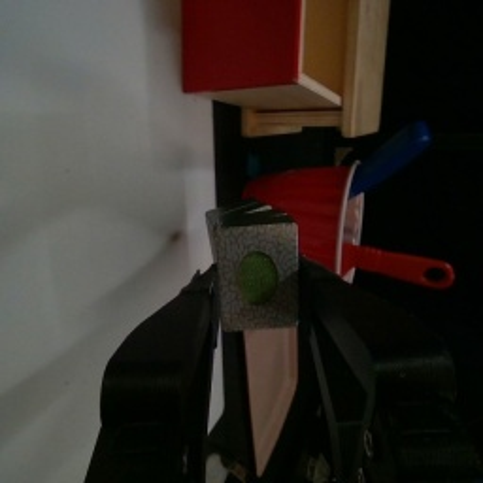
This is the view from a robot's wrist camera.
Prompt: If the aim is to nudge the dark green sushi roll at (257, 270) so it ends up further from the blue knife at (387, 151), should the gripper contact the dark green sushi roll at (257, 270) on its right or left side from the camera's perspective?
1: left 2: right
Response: 2

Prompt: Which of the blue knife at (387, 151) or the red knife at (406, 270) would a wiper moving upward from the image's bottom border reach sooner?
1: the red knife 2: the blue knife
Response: 1

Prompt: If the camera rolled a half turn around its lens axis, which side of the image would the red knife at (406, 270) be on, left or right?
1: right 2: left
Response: 2

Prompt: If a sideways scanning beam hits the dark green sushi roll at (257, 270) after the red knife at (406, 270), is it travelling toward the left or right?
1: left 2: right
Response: 1

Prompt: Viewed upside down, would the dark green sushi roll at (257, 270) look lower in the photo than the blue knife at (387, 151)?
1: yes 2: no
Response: 2

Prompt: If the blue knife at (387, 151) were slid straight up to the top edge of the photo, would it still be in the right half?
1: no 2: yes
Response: 2

